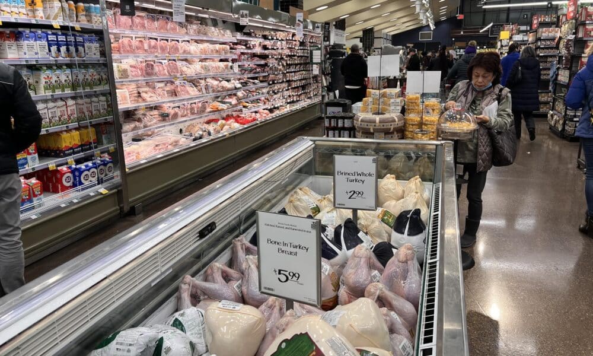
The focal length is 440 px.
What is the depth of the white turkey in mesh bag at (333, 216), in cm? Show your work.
Edges: (314, 217), (351, 210)
Real size ≈ 20.0 cm
Size in pixels = sqrt((351 - 314)^2 + (217 - 210)^2) = 38 px
Distance from the camera = focal length * real size / size in pixels = 440 * 20.0 / 38 = 231.6 cm
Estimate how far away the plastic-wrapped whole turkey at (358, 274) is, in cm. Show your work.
Edges: (369, 247), (341, 305)
Real size ≈ 24.2 cm
Size in pixels = sqrt((369 - 341)^2 + (305 - 247)^2) = 64 px
Distance from the camera = focal length * real size / size in pixels = 440 * 24.2 / 64 = 166.4 cm
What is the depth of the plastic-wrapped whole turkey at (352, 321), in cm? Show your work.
Edges: (323, 318), (384, 318)
Real size ≈ 17.1 cm
Size in pixels = 384 - 323 = 61 px
Distance from the camera = focal length * real size / size in pixels = 440 * 17.1 / 61 = 123.3 cm
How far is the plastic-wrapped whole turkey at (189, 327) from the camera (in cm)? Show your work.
Edges: (194, 306), (194, 355)
Real size ≈ 15.1 cm
Size in pixels = 355 - 306 = 49 px
Distance from the camera = focal length * real size / size in pixels = 440 * 15.1 / 49 = 135.6 cm
